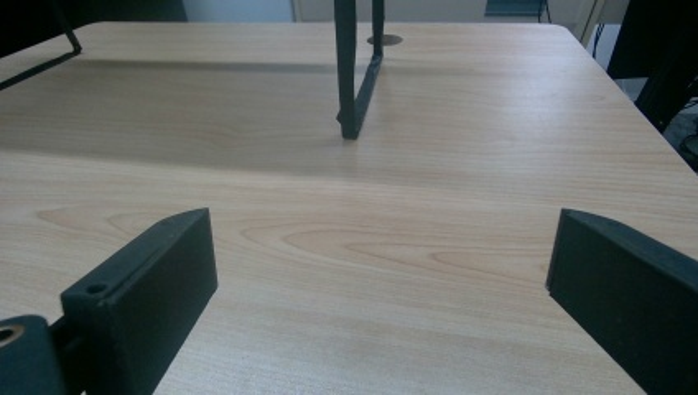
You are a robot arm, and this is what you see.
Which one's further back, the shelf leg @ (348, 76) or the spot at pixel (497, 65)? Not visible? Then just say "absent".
the spot at pixel (497, 65)
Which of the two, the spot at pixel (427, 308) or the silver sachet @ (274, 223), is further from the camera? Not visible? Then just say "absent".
absent
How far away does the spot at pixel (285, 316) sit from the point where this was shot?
about 18.4cm
